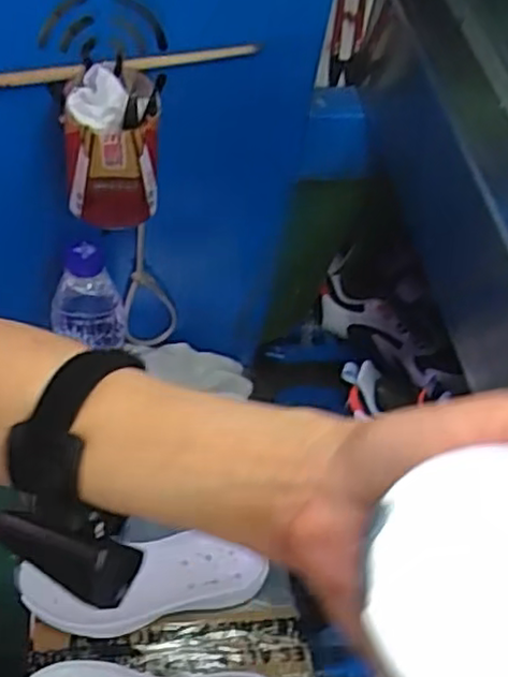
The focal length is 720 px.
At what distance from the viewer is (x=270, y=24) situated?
60.9 centimetres

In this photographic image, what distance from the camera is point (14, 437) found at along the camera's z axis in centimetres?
30.2

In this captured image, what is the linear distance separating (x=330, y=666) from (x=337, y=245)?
0.420 meters

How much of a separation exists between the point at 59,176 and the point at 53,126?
0.059 meters

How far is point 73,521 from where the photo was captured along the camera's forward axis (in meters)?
0.307

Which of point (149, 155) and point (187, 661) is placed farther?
point (187, 661)

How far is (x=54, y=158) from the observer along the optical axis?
0.598 m

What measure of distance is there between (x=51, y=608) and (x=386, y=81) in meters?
0.506

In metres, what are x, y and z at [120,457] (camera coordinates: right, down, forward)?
(-0.055, 0.049, 0.283)

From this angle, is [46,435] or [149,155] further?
[149,155]

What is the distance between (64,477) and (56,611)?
331 millimetres

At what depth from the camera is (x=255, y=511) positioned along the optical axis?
9.85 inches

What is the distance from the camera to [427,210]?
0.731 m

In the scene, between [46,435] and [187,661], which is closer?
[46,435]

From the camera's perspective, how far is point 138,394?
0.291m

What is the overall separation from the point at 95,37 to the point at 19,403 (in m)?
0.309

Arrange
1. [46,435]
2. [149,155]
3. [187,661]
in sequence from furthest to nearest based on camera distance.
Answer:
[187,661]
[149,155]
[46,435]

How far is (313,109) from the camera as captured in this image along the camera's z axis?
590 mm

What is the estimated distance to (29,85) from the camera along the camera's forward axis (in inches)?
20.76

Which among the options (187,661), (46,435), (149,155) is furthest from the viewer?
(187,661)

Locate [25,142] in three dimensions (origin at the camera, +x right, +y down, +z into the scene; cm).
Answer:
(-18.2, -15.0, 58.2)

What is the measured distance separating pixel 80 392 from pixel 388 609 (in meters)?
0.172

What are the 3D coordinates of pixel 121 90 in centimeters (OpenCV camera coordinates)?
(-9.0, -15.9, 50.3)
